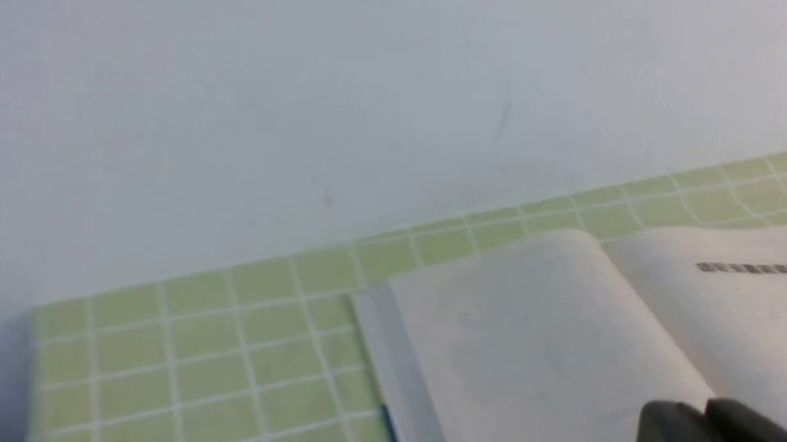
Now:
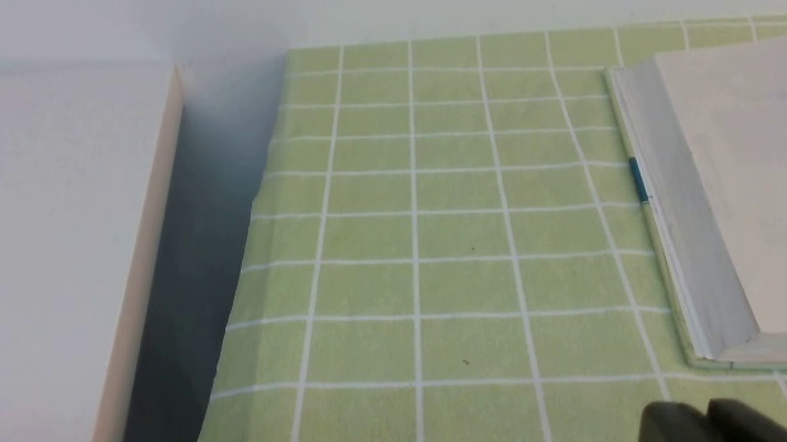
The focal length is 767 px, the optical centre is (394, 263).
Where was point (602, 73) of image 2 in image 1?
[347, 297]
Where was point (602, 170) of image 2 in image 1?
[360, 422]
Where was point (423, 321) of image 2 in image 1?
out of view
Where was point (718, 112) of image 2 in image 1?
[449, 345]
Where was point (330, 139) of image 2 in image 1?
[91, 427]
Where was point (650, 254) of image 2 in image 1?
out of view
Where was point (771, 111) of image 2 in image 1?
[490, 339]
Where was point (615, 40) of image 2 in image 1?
[354, 257]
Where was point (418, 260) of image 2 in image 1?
out of view
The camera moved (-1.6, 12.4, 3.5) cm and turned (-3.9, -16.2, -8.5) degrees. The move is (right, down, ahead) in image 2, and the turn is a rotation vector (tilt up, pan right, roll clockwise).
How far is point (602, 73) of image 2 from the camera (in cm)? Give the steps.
In image 1: (347, 297)
Lens distortion: small
Without the rotation = (347, 297) rotated by (3.9, 16.2, 8.5) degrees = (565, 254)
Shift in y = 254 - 73 = 181 px
Pixels from centre = 254 - 263 = -9 px
Depth = (focal length * move down - pixels from centre * move ahead) / shift = (767 * 12.4 - (-9) * 3.5) / 181 = (9510.8 - (-31.5)) / 181 = 9542.3 / 181 = 52.7 cm
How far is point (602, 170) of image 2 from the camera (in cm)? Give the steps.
In image 1: (360, 422)
Lens distortion: small
Without the rotation = (360, 422) rotated by (3.9, 16.2, 8.5) degrees = (559, 381)
Shift in y = 381 - 170 = 211 px
Pixels from centre = 381 - 263 = 118 px
Depth = (focal length * move down - pixels from centre * move ahead) / shift = (767 * 12.4 - 118 * 3.5) / 211 = (9510.8 - 413) / 211 = 9097.8 / 211 = 43.1 cm
